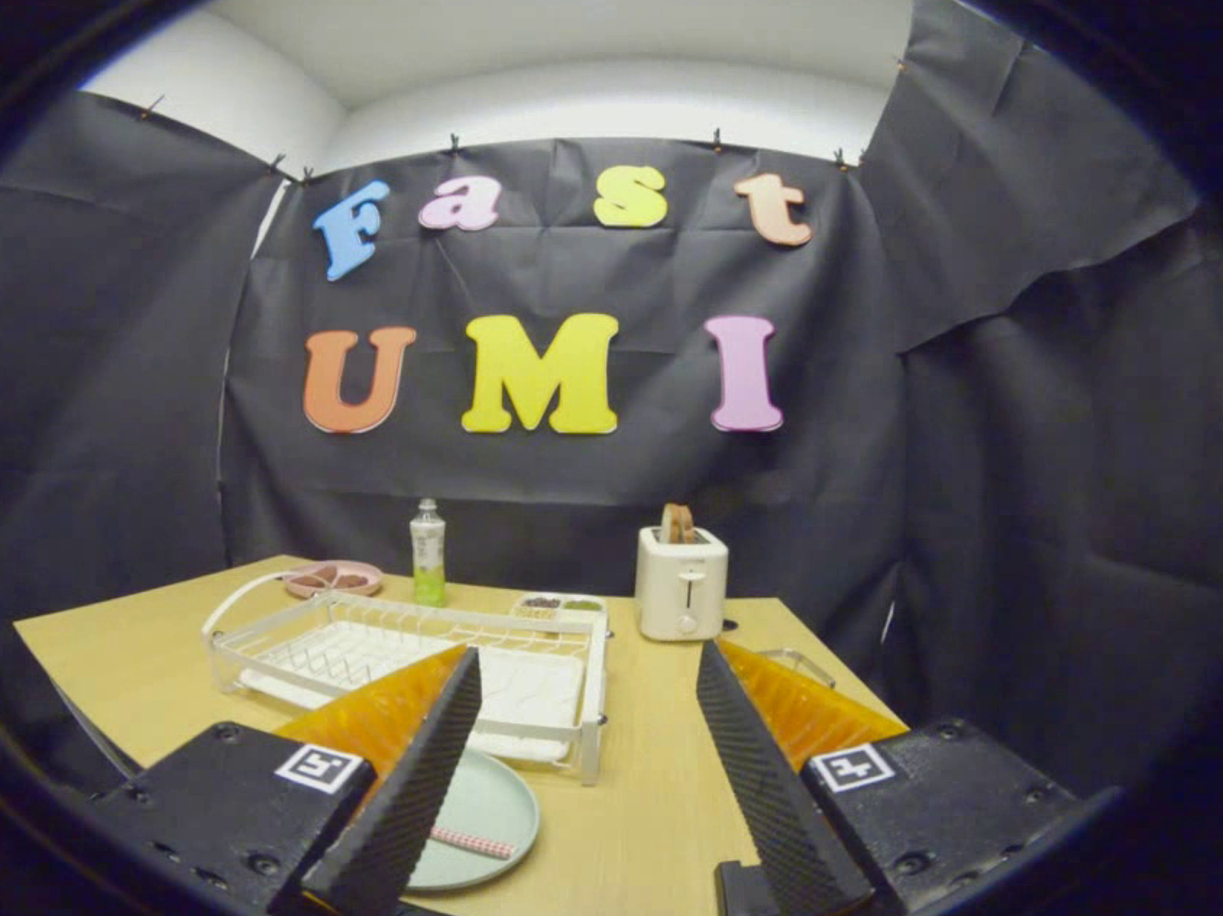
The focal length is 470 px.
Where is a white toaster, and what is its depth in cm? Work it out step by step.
Location: (683, 583)
Opposite edges: (635, 583), (725, 586)
Span in pixels = sqrt((725 - 635)^2 + (586 - 583)^2) = 90 px
Physical span: about 13.2 cm
Distance = focal length * physical span / span in pixels = 470 * 13.2 / 90 = 68.9 cm
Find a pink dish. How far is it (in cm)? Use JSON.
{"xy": [332, 578], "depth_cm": 79.0}
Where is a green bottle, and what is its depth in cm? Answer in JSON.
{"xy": [429, 552], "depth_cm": 74.9}
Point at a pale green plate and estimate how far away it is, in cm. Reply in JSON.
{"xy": [489, 805], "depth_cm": 24.4}
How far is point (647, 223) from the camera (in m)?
0.984
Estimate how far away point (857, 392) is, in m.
0.949
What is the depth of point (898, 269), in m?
0.863
